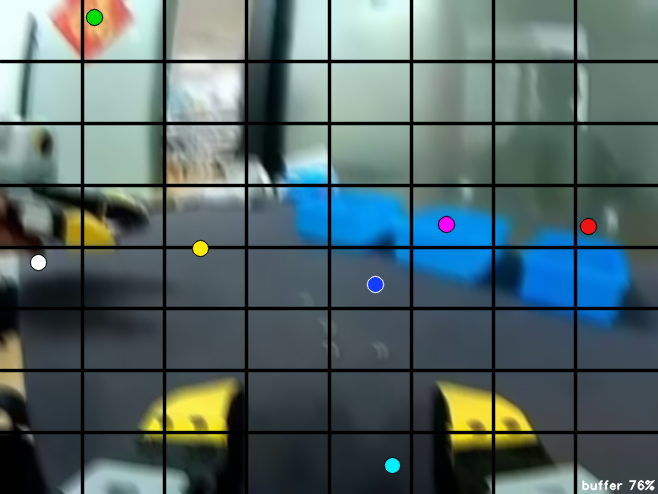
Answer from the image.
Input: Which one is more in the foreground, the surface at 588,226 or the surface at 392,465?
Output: The surface at 392,465.
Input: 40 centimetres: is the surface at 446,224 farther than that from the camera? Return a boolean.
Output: True
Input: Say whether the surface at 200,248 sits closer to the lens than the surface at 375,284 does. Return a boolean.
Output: False
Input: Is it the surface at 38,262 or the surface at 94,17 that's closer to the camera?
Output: The surface at 38,262.
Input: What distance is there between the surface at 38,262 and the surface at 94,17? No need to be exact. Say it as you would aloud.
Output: One hundred fifty-eight centimetres.
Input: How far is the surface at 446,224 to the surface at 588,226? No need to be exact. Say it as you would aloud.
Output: Twenty-six centimetres.
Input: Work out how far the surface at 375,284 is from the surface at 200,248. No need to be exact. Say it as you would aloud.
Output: Twenty-three centimetres.
